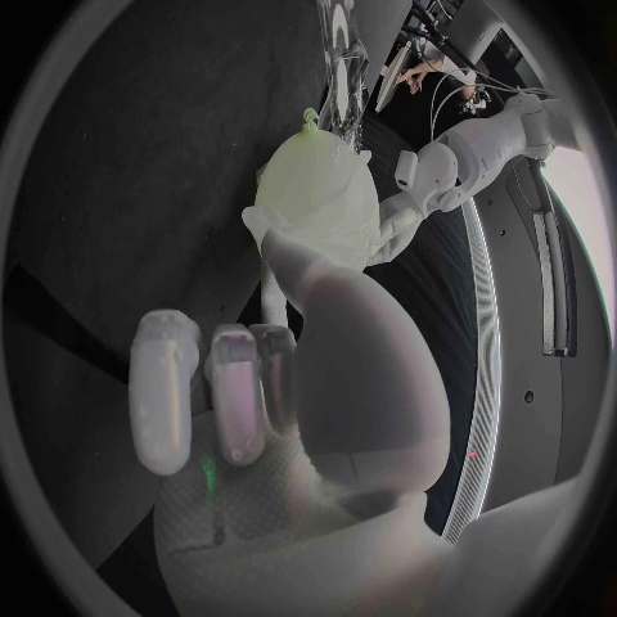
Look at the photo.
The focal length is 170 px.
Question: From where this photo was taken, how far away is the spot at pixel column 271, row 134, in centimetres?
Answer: 15.9 cm

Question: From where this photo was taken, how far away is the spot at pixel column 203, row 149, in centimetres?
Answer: 9.7 cm

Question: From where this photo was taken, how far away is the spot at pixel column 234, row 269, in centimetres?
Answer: 24.9 cm

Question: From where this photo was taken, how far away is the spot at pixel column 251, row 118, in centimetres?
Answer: 11.9 cm

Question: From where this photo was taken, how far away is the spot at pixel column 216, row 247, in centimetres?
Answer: 18.0 cm

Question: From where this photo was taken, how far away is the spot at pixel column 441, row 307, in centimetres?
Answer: 103.1 cm

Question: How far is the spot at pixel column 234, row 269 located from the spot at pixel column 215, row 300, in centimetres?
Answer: 4.7 cm

